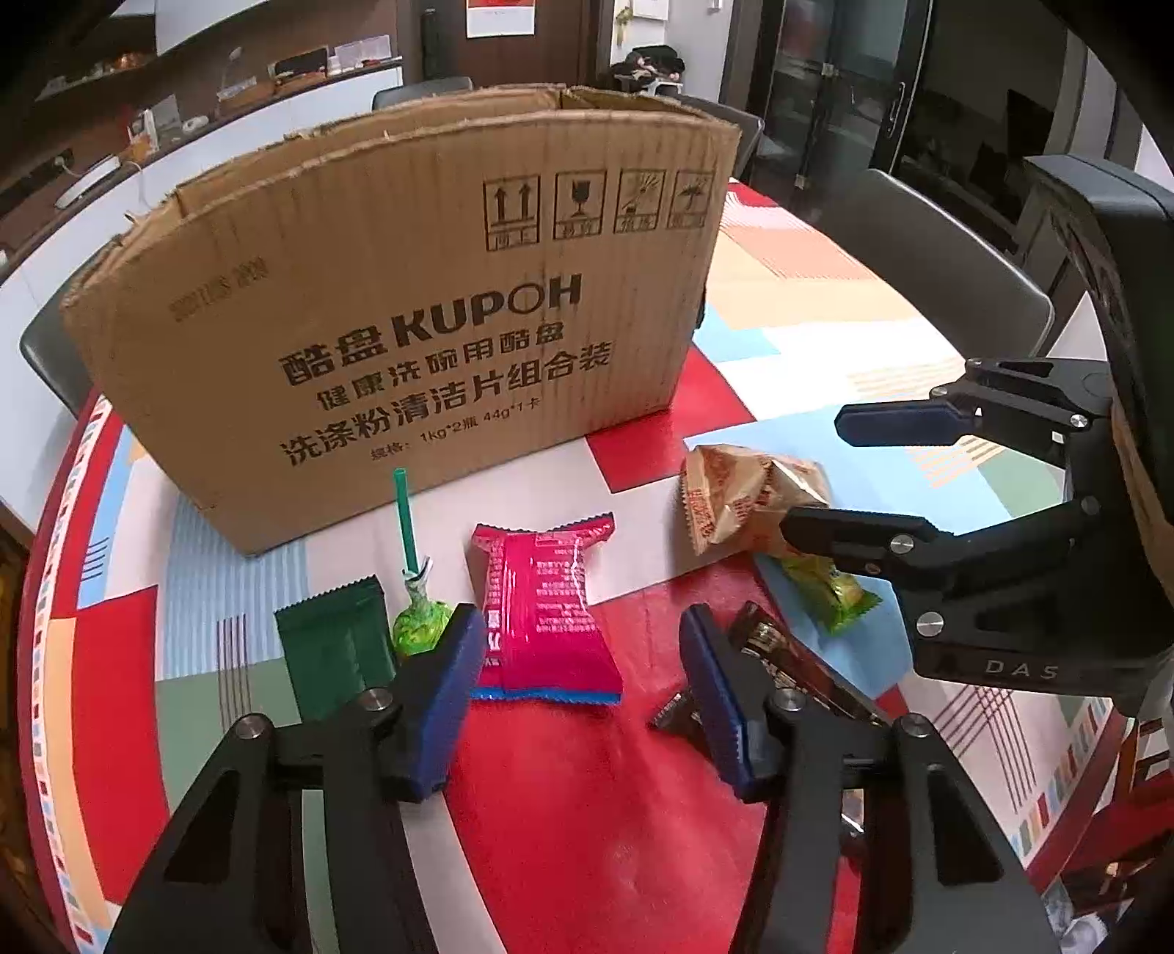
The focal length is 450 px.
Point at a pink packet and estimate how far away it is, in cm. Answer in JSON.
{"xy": [548, 650], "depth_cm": 14.1}
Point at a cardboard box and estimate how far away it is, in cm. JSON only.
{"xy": [446, 286], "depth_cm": 12.2}
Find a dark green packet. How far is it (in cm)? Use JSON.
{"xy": [336, 637], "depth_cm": 15.2}
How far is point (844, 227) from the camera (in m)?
0.487
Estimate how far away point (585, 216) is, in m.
0.121
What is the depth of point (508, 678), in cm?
14.4
